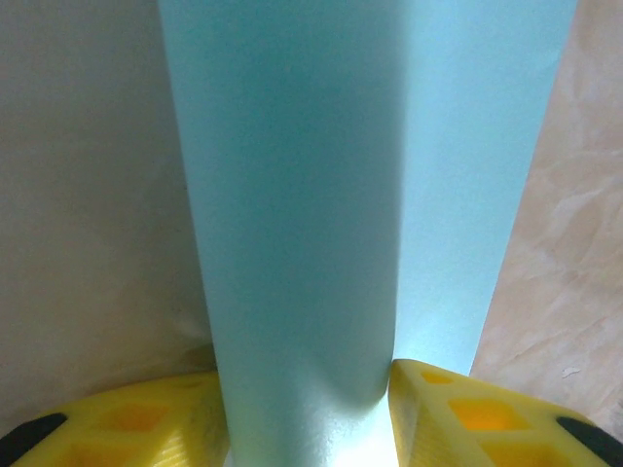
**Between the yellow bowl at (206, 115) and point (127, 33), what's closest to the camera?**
not in frame

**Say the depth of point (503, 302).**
0.109 m

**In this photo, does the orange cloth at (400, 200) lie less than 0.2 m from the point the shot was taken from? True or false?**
not found

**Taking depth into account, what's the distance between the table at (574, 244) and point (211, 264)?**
0.107 m

